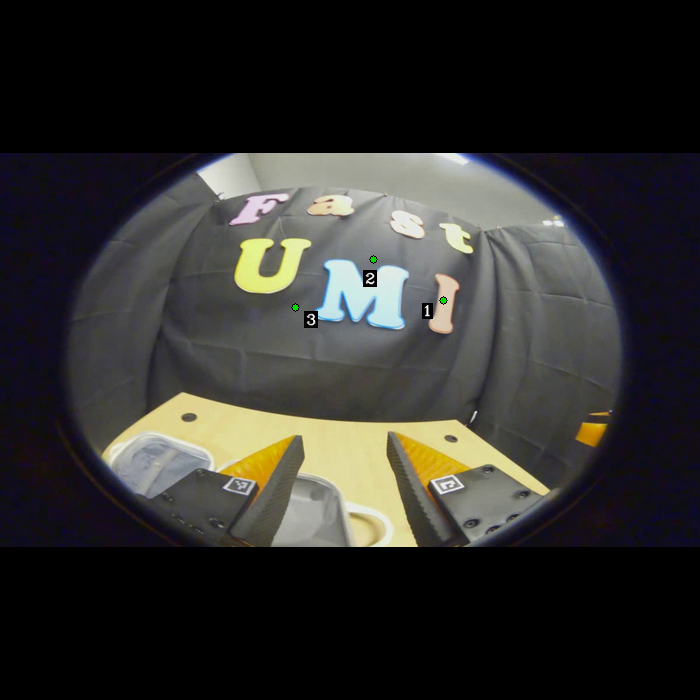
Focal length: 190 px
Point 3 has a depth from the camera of 33.7 in.
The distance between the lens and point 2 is 35.0 in.
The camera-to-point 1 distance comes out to 36.8 in.
